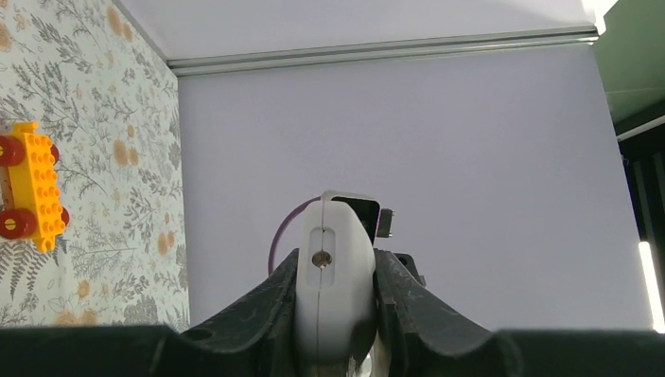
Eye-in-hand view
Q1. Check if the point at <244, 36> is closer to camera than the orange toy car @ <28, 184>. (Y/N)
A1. N.

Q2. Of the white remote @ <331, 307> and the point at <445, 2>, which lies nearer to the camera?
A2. That would be the white remote @ <331, 307>.

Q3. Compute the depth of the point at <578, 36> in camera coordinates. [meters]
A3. The point at <578, 36> sits about 0.899 meters away.

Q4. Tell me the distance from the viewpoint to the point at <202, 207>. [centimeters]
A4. 86.1 centimeters, roughly.

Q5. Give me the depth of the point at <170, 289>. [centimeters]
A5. It's 71.9 centimeters away.

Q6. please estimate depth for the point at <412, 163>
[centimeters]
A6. It's roughly 87.0 centimeters from the lens.

